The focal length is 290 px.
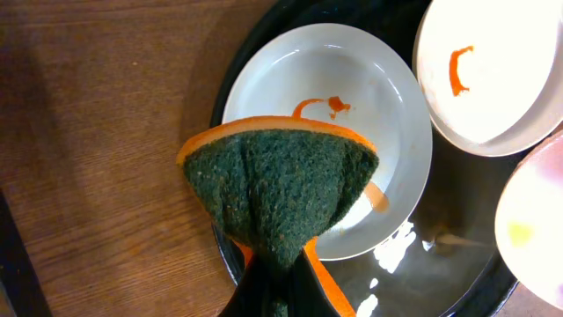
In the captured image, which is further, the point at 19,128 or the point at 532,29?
the point at 532,29

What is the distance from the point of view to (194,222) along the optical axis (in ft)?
0.717

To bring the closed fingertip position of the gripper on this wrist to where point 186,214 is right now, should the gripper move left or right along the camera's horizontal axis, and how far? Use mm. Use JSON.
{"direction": "left", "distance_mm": 71}

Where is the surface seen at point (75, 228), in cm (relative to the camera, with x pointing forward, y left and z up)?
(19.4, 14.2, -4.8)

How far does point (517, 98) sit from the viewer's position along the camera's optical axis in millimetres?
294

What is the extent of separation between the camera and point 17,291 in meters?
0.182

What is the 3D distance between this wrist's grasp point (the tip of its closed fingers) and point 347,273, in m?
0.187

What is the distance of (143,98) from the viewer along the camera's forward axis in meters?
0.206

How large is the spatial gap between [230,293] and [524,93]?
35.0 centimetres

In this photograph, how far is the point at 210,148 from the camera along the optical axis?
0.078m

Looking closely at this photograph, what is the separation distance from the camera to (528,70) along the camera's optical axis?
0.959 ft

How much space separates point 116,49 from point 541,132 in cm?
39.0

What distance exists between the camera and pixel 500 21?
0.911 ft

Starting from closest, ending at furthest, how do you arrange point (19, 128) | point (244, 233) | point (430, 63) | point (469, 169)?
point (244, 233) < point (19, 128) < point (430, 63) < point (469, 169)

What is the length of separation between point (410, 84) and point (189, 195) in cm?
20.5

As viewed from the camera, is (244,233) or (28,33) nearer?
(244,233)

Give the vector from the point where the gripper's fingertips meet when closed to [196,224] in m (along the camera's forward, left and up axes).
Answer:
(0.124, 0.065, -0.017)

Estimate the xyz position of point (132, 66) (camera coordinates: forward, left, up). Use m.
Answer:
(0.204, 0.107, 0.066)

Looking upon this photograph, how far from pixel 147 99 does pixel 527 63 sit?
36.5 centimetres

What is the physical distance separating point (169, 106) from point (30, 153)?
0.093m

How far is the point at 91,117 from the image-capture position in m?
0.196

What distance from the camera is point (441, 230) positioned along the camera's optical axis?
290 millimetres

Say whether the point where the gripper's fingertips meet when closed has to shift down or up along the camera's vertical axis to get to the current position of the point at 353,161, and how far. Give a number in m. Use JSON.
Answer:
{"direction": "up", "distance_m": 0.033}

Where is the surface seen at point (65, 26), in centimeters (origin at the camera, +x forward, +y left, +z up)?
(19.1, 14.6, 8.9)

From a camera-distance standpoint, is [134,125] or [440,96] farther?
[440,96]

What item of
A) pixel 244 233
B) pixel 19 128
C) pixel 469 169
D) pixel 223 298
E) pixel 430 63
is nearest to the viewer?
pixel 244 233
